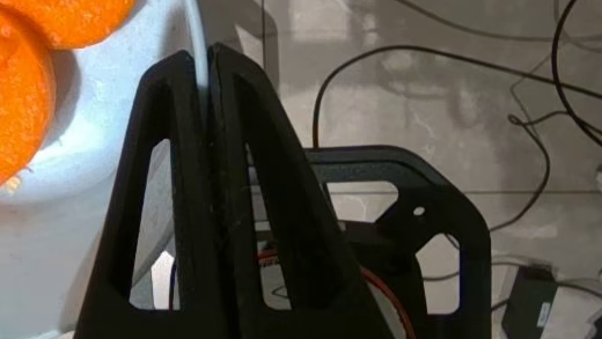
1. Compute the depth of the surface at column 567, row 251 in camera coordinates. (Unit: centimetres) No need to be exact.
121 cm
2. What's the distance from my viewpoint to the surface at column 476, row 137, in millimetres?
1123 mm
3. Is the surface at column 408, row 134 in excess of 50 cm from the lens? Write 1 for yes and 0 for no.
1
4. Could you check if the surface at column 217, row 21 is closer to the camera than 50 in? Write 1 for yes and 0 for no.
1
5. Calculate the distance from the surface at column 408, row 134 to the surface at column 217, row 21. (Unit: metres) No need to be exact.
0.32 m
